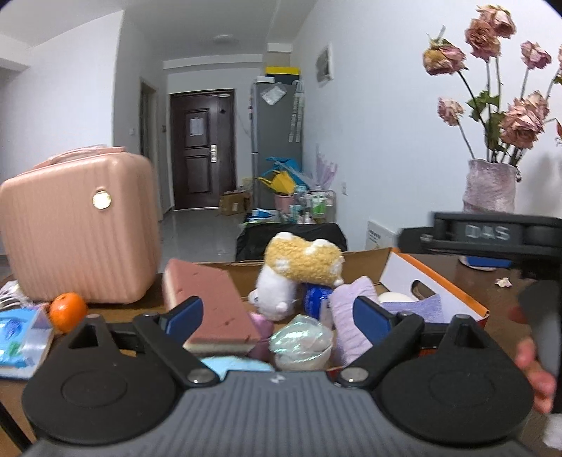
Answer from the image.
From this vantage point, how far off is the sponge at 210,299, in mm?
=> ~241 mm
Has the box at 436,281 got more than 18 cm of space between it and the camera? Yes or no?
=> Yes
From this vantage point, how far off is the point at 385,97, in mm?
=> ~1168 mm
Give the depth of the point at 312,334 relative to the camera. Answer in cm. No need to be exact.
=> ~25 cm
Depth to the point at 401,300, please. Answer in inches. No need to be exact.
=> ~13 in
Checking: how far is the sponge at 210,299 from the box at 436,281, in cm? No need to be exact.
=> ~29 cm
